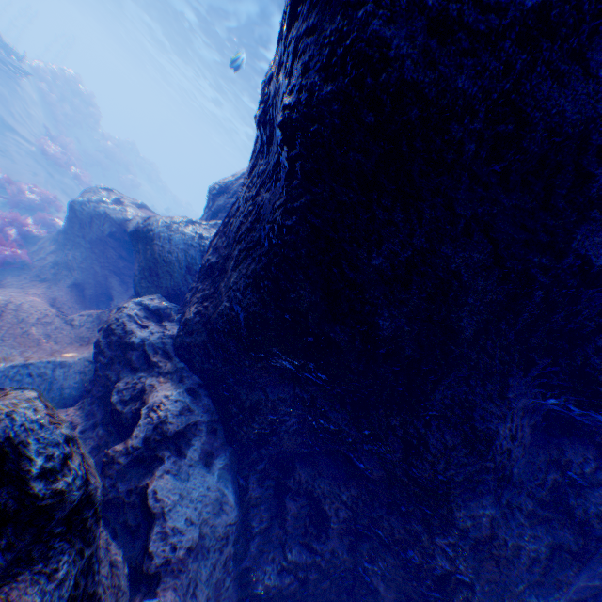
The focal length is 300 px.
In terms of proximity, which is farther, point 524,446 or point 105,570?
point 524,446

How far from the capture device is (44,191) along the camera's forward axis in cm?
1191

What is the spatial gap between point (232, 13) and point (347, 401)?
71.8 ft

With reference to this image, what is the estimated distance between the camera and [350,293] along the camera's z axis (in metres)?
2.27

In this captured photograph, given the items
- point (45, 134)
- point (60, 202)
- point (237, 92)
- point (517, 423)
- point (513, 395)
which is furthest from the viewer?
point (237, 92)

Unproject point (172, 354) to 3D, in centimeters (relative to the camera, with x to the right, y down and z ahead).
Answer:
(-168, 70, 395)

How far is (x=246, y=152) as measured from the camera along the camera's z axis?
150ft

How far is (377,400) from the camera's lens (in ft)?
9.16

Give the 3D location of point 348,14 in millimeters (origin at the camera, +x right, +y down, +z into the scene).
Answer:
(236, -1425, 1497)

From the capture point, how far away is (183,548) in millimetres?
2643

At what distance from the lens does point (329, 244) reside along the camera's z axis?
217 cm

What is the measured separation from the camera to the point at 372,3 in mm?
1421

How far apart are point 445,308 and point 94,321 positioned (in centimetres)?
610

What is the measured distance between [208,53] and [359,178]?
29.8 meters

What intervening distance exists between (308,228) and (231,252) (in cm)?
125

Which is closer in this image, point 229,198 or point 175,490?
point 175,490

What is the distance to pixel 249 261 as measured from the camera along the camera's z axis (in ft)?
8.86

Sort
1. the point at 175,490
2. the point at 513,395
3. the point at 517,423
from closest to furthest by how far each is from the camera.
the point at 513,395
the point at 517,423
the point at 175,490

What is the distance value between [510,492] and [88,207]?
975 centimetres

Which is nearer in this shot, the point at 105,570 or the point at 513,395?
the point at 105,570

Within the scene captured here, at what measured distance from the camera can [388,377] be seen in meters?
2.60

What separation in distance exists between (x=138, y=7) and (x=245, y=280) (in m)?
37.7

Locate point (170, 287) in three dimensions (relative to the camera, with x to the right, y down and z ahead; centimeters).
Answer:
(-221, -23, 510)
